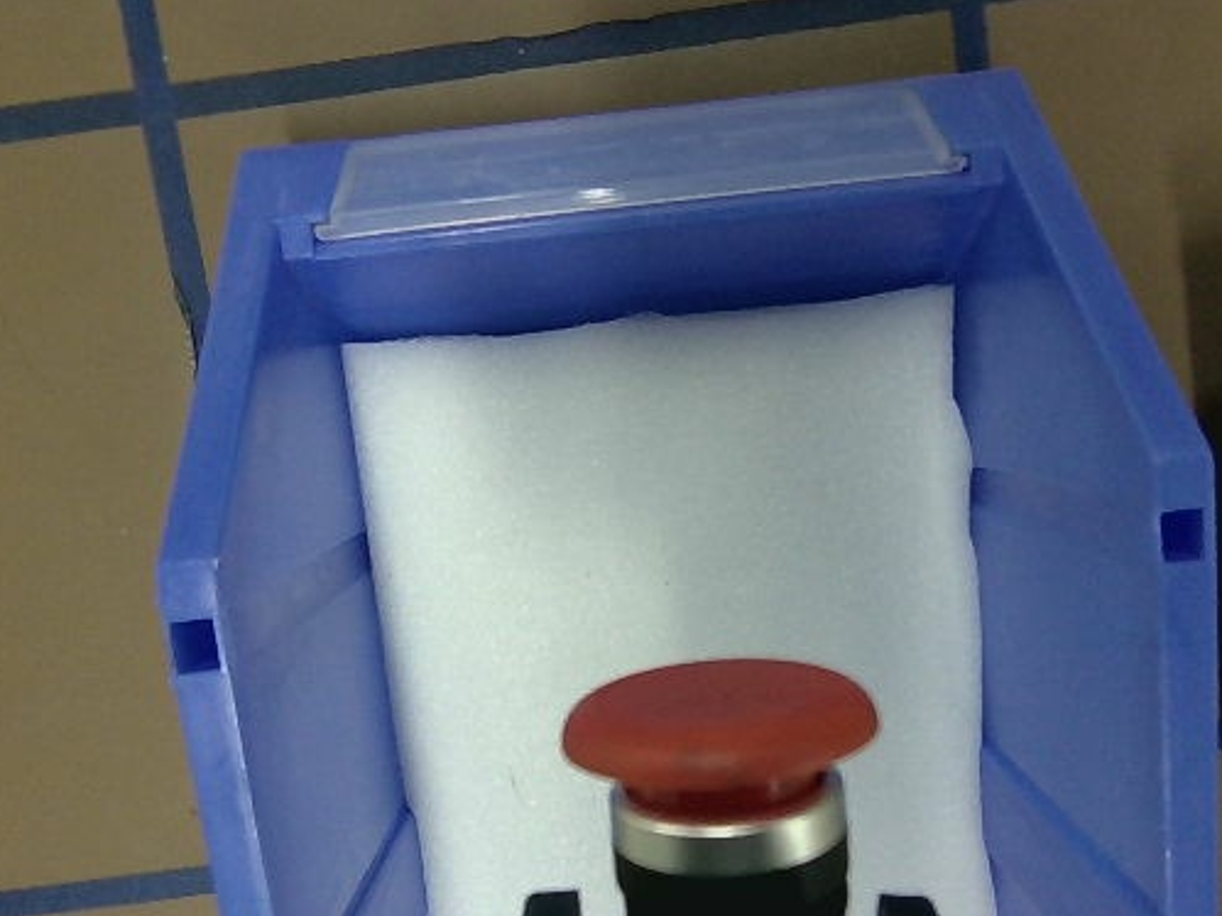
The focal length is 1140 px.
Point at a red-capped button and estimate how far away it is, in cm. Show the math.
Pixel: (711, 740)
Opposite edges: (564, 749), (874, 728)
Size in the image = sqrt((874 - 564)^2 + (749 - 728)^2) = 311 px
Physical size ≈ 4.0 cm
Distance = focal length * physical size / size in the image = 1140 * 4.0 / 311 = 14.7 cm
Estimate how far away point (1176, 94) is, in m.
0.339
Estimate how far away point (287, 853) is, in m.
0.240
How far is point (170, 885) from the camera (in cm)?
36.7
